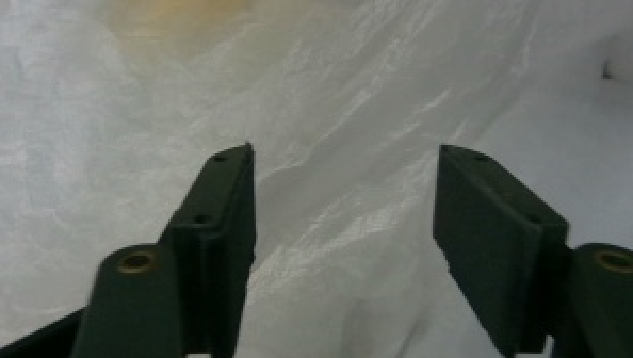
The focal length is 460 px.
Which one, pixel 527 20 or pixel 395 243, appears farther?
pixel 527 20

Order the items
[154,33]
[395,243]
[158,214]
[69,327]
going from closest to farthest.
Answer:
[69,327] < [395,243] < [158,214] < [154,33]

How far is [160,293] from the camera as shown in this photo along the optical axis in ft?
0.22

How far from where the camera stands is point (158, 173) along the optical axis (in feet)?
0.65

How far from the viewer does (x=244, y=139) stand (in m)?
0.20

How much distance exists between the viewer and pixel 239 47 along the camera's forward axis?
22.3 centimetres

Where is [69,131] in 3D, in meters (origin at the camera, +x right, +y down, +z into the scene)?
(-0.119, -0.023, 0.219)

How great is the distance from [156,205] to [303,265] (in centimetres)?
6.8

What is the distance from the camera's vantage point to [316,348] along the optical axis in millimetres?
153

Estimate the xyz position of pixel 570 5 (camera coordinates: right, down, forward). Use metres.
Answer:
(0.109, -0.075, 0.195)

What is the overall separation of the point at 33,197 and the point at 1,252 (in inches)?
1.03

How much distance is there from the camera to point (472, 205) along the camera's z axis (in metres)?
0.09

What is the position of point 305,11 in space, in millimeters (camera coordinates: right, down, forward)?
(-5, -83, 226)

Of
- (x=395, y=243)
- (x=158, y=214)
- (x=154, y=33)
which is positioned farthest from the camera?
(x=154, y=33)

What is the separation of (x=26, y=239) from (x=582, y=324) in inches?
8.11

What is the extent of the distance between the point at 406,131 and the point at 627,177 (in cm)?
7.7

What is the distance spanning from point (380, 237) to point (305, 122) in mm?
59

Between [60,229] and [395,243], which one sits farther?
[60,229]

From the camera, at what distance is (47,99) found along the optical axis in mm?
233

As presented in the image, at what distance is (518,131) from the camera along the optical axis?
17.4 cm

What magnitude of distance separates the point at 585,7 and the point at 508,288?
168mm

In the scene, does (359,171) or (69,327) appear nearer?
(69,327)

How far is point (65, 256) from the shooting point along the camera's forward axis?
0.19 metres
